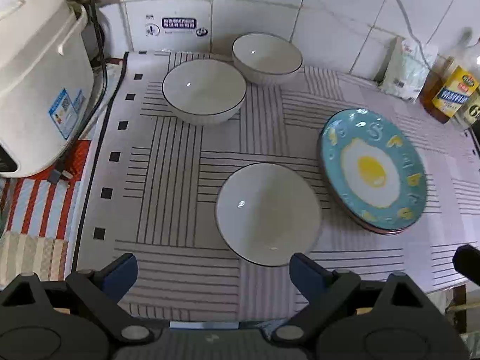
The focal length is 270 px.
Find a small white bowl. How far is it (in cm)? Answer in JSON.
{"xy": [202, 91], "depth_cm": 38.5}
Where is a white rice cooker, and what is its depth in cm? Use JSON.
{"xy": [10, 89], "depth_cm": 20.4}
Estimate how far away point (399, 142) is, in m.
0.349
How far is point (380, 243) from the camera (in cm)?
32.1
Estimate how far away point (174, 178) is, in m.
0.351
